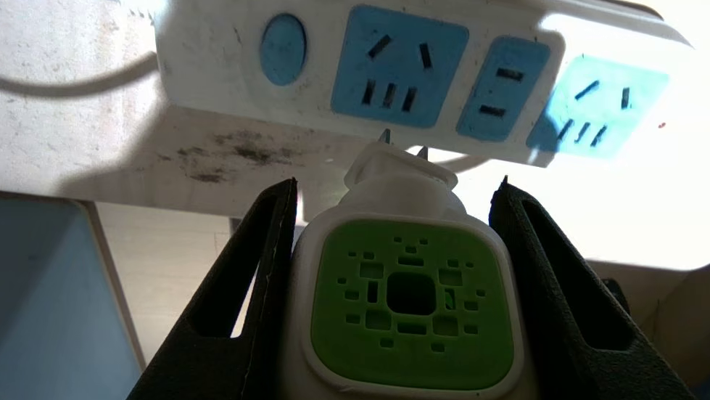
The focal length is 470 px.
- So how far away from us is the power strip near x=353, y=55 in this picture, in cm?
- 15.1 centimetres
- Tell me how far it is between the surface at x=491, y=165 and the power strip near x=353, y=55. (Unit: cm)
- 8.4 centimetres
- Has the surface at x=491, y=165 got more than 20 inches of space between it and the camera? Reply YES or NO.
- NO
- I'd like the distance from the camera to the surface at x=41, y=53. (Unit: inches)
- 6.7 inches
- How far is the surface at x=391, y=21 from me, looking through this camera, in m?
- 0.146 metres
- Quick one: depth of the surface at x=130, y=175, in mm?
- 203 millimetres
